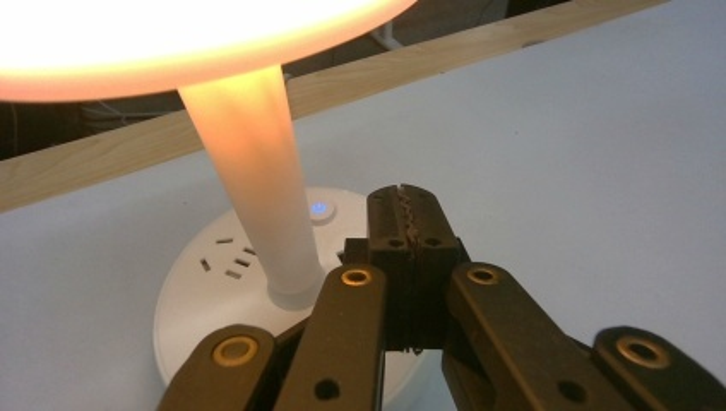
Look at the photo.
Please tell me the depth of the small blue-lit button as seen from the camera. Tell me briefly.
Around 17.6cm.

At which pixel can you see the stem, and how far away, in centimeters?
(259, 172), 9.4cm

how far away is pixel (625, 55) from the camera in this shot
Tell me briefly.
Maybe 33.5cm.

